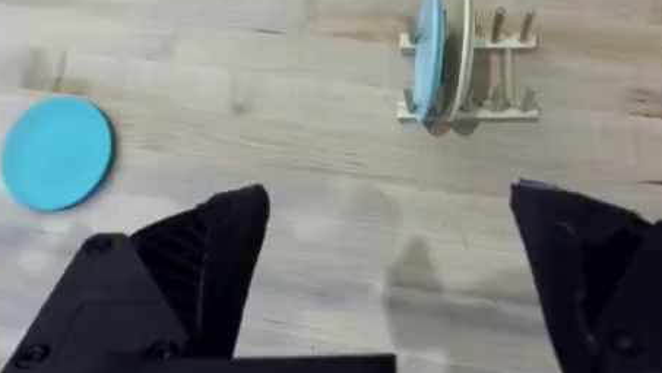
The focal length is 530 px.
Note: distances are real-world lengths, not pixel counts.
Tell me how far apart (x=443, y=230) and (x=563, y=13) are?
0.236 metres

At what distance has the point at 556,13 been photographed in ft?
1.579

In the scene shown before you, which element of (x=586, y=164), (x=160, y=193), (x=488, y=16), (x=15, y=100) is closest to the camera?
(x=586, y=164)

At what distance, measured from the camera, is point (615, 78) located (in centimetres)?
46.1

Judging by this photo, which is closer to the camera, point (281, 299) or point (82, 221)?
point (281, 299)

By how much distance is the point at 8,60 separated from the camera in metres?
0.594

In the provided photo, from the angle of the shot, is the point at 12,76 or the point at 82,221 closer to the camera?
the point at 82,221

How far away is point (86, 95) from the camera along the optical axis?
568 millimetres

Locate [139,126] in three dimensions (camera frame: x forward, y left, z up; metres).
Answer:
(0.550, 0.188, 0.060)

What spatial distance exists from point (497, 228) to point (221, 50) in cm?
32.2

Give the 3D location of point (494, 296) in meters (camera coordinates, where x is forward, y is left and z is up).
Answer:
(0.454, -0.141, -0.094)

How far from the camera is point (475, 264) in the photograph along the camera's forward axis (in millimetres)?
462

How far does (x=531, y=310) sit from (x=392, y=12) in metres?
0.307

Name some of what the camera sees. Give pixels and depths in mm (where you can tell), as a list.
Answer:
- pale blue plate (427, 46): 412 mm
- cream plate (458, 46)

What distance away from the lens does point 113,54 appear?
1.872ft

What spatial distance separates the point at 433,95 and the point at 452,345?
0.702ft

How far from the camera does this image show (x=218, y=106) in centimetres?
53.7

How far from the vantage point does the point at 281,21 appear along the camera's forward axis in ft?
1.765
